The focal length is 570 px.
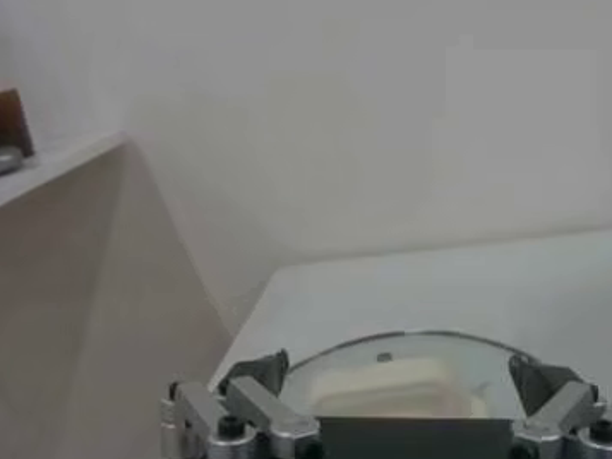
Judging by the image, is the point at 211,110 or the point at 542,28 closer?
the point at 542,28

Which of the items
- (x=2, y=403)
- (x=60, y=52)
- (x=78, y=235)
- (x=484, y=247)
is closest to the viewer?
(x=484, y=247)

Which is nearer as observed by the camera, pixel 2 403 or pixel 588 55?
pixel 588 55

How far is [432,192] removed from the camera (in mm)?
641

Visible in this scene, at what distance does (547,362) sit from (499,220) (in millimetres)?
238

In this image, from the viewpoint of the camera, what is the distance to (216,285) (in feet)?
2.513

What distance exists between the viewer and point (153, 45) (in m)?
0.664

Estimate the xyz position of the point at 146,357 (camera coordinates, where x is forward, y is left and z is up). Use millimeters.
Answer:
(846, 225, -183)

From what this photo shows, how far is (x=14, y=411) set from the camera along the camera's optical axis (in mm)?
958

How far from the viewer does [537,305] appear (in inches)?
19.63

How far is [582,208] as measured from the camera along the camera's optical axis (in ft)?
1.980

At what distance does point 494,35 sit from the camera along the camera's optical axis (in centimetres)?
56.4

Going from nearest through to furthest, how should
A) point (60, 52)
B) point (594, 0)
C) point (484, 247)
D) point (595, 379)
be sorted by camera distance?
point (595, 379) < point (594, 0) < point (484, 247) < point (60, 52)

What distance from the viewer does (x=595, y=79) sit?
1.814 ft

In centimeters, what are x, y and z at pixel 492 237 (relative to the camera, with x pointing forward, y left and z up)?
(63.8, -21.9, -0.9)

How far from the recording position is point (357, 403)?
37.5 cm

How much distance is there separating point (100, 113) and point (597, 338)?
1.979ft

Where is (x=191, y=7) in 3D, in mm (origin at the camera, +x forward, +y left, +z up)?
(637, 123, 243)

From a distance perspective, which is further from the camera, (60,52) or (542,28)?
(60,52)

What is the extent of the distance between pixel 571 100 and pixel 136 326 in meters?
0.640

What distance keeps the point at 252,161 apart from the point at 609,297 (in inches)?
16.52

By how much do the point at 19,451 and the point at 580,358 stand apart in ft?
3.049

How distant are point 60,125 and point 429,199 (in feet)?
1.510
